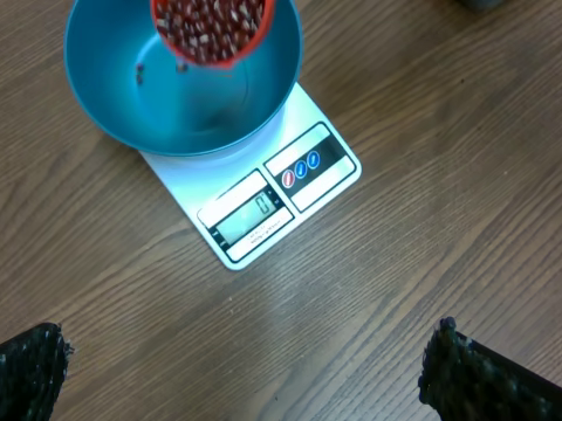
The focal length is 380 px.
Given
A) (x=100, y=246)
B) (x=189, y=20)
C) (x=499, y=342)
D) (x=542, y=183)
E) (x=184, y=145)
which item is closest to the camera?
(x=189, y=20)

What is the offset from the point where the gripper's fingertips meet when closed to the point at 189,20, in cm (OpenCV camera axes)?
(-4.0, -13.4, 10.2)

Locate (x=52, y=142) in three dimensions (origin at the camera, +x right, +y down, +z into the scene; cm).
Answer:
(-21.9, -6.6, 34.6)

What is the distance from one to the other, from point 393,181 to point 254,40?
0.222 meters

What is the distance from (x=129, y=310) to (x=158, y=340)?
38mm

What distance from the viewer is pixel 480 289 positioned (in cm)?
36.3

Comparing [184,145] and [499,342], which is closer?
[184,145]

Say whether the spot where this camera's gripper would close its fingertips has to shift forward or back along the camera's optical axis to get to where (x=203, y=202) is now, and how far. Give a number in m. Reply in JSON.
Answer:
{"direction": "forward", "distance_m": 0.234}

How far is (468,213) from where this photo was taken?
14.69 inches

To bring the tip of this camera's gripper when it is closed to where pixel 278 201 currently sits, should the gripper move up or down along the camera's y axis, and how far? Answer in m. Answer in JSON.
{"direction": "up", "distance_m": 0.042}

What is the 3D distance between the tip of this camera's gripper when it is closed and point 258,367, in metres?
0.261

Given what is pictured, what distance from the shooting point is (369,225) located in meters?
0.362

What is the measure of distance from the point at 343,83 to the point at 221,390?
30.9cm

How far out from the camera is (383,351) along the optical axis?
346mm

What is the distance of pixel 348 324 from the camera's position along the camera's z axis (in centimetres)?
34.6

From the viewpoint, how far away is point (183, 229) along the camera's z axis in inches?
13.58

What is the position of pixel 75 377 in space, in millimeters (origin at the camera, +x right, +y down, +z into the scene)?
(-179, 146, 317)

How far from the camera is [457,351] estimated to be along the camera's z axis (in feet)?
0.294

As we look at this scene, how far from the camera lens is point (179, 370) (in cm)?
32.6

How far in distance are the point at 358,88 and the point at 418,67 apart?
66 millimetres

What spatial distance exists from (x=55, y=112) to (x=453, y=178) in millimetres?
389

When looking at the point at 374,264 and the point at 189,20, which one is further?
the point at 374,264

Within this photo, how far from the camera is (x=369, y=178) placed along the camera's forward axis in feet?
1.211

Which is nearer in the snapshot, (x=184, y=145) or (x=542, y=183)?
(x=184, y=145)

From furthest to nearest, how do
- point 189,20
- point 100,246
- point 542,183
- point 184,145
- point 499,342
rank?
point 542,183 > point 499,342 > point 100,246 > point 184,145 > point 189,20

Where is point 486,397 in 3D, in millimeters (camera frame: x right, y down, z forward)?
(41, 37, 79)

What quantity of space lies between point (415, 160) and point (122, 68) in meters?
0.280
